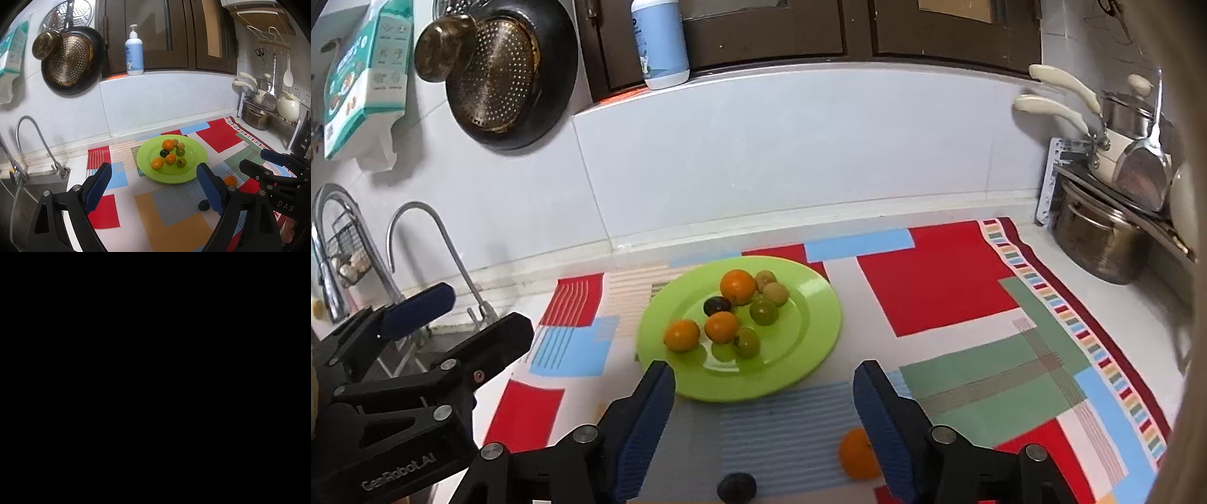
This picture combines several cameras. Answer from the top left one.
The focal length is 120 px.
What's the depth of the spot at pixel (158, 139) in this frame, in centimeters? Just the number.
44.4
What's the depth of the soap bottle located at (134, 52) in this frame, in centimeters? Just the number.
32.1
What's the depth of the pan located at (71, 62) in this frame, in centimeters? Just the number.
23.0
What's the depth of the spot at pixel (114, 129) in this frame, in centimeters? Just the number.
42.7
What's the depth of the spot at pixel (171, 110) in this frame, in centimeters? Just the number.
47.1
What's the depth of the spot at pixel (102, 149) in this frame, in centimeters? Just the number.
41.2
